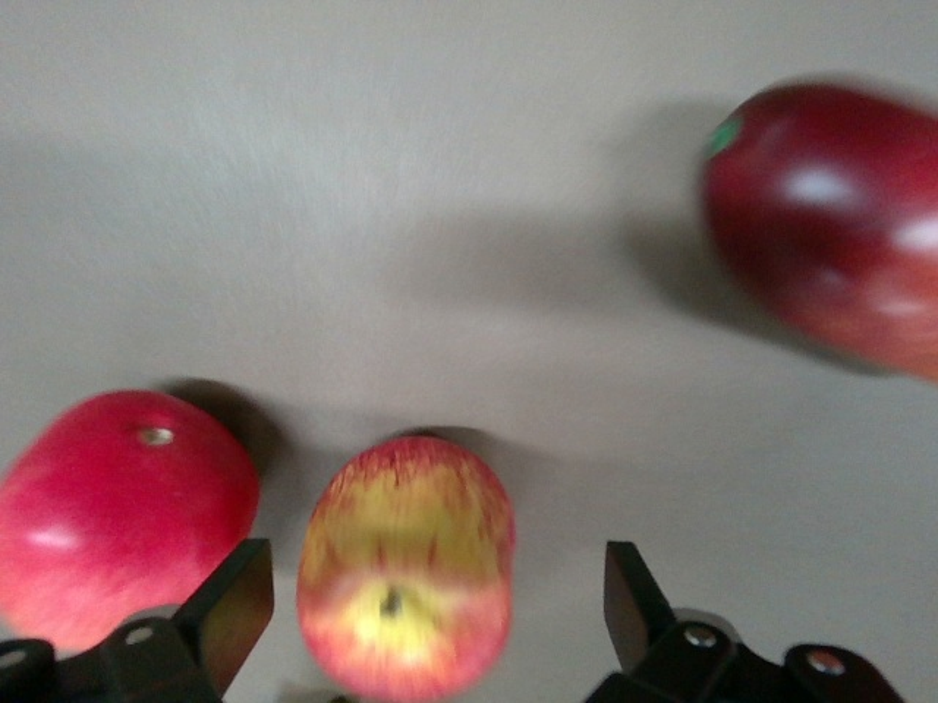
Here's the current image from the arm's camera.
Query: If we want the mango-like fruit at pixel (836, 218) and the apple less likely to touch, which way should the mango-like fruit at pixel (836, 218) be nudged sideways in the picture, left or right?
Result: Right.
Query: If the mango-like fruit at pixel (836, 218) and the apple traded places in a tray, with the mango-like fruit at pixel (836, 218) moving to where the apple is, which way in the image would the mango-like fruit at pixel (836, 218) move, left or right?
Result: Left.
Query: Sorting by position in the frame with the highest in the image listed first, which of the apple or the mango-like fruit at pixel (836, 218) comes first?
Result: The mango-like fruit.
